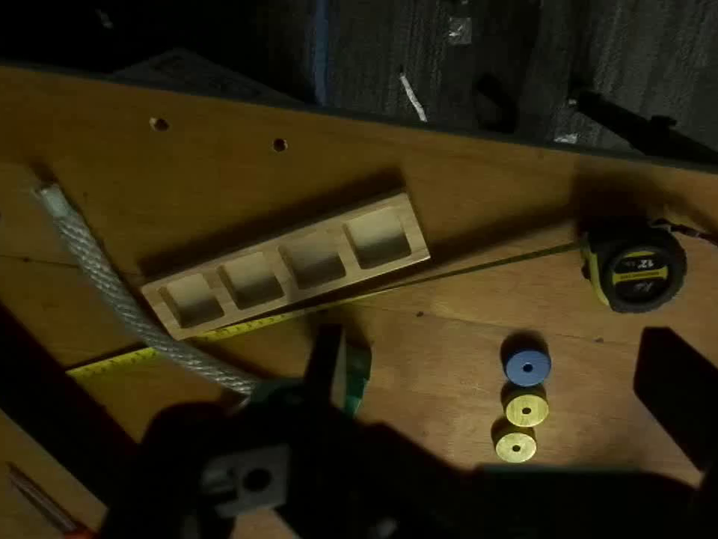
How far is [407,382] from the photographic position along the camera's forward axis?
1.496 feet

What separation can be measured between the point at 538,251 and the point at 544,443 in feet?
0.621

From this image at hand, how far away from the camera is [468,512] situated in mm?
74

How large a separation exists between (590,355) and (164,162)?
0.352 m

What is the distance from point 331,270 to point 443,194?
100 millimetres

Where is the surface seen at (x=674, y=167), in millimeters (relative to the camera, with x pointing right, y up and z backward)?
(211, 68, -355)

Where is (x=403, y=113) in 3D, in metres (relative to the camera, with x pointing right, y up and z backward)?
(0.100, 0.348, -1.222)

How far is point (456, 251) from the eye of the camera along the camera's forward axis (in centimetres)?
39.7

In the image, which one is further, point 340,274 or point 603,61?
point 603,61

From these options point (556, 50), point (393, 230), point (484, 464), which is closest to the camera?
point (393, 230)

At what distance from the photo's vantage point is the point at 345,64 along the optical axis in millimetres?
1186

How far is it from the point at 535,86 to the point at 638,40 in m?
0.221

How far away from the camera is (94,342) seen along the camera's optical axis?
0.467 meters

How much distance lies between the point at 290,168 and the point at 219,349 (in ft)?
0.554

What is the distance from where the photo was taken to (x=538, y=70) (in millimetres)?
1155

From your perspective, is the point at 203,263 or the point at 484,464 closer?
the point at 203,263

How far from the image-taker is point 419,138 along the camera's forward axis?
1.187 feet

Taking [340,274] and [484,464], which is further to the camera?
[484,464]

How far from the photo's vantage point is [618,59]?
1.130m

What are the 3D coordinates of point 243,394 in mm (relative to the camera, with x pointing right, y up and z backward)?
(-98, -107, -476)

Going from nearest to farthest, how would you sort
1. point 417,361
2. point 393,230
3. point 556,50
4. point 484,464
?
1. point 393,230
2. point 417,361
3. point 484,464
4. point 556,50

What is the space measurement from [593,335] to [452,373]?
11.5cm

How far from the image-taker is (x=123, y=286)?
17.07 inches
